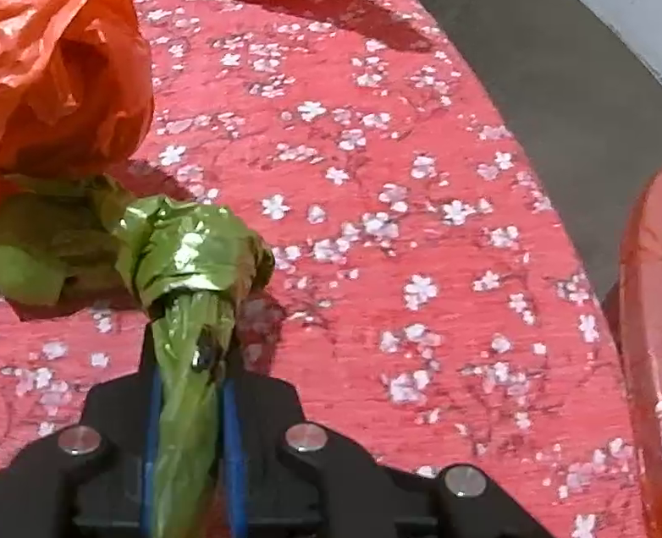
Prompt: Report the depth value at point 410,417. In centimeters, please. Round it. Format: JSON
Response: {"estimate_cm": 14}

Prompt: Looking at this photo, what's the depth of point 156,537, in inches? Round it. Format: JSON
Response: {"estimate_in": 3}

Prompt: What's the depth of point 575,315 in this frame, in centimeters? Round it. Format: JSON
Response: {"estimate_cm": 17}

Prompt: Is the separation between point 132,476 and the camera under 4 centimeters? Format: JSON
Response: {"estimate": false}

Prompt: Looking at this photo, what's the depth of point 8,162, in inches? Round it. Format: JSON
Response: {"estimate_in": 4}

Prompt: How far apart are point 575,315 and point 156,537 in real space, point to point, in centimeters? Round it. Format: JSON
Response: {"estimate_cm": 15}

